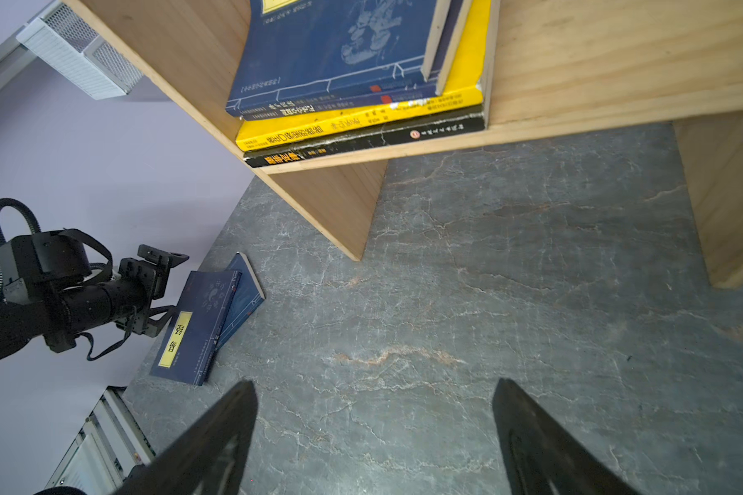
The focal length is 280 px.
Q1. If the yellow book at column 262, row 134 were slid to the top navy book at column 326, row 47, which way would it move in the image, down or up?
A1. Up

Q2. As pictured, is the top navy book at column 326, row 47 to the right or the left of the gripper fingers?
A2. Left

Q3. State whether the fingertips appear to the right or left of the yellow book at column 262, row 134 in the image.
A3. Right

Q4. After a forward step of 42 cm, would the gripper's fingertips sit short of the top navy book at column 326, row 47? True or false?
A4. False

